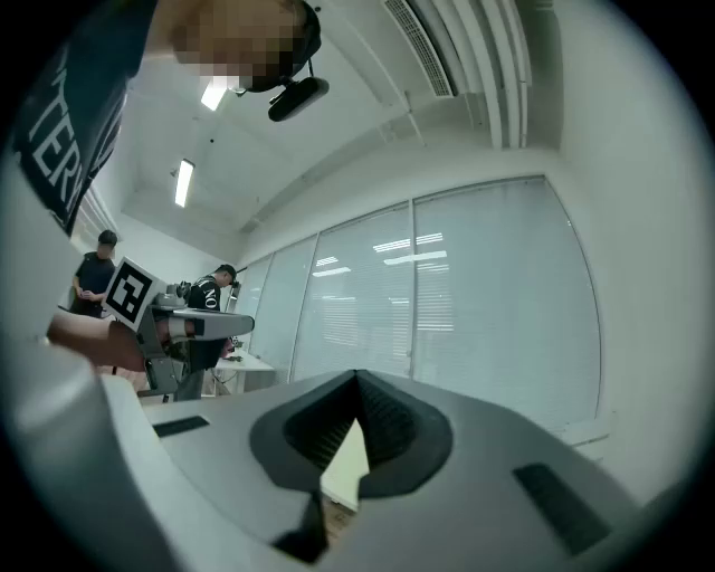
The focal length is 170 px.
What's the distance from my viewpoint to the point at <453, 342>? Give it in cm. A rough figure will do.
84 centimetres

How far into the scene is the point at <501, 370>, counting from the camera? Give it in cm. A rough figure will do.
65 centimetres

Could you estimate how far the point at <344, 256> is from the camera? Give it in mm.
1562 millimetres

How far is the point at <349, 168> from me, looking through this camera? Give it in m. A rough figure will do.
2.20 metres

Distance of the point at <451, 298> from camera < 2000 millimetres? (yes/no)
Yes

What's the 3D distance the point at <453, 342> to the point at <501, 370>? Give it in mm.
297 millimetres

